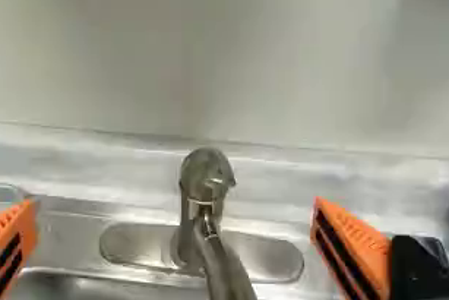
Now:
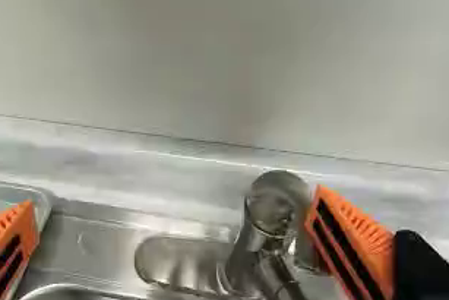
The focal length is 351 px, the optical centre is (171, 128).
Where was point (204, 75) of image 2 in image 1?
[147, 77]
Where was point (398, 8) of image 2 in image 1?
[286, 18]
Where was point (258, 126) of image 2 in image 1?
[198, 120]
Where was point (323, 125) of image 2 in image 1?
[251, 117]
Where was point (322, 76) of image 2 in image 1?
[241, 75]
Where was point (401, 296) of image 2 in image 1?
on the gripper
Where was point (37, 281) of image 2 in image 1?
hidden
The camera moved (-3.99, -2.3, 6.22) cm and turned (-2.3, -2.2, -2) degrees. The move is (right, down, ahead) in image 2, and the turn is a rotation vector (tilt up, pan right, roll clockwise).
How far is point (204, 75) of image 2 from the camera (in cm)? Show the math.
In image 1: (147, 77)
Lens distortion: small
Corrected for the turn = (147, 77) rotated by (2.3, 2.2, 2) degrees = (162, 62)
Shift in x = 162 − 204 = -42 px
Pixels from centre = 162 − 171 = -9 px
Depth = (focal length × move right − pixels from centre × move ahead) / shift = (351 × (-3.99) − (-9) × 6.22) / (-42) = (-1400.49 − (-55.98)) / (-42) = -1344.51 / (-42) = 32.0 cm
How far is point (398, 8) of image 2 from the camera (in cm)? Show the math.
In image 1: (286, 18)
Lens distortion: small
Corrected for the turn = (286, 18) rotated by (2.3, 2.2, 2) degrees = (307, 5)
Shift in x = 307 − 398 = -91 px
Pixels from centre = 307 − 171 = 136 px
Depth = (focal length × move right − pixels from centre × move ahead) / shift = (351 × (-3.99) − 136 × 6.22) / (-91) = (-1400.49 − 845.92) / (-91) = -2246.41 / (-91) = 24.7 cm
